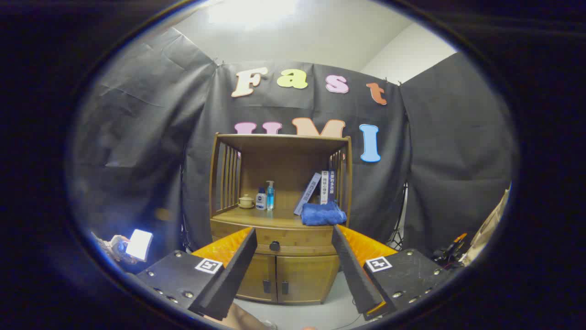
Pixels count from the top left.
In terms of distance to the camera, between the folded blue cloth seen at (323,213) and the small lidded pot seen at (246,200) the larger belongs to the small lidded pot.
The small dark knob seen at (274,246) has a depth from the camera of 19 inches.
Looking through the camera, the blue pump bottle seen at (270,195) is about 33 inches away.
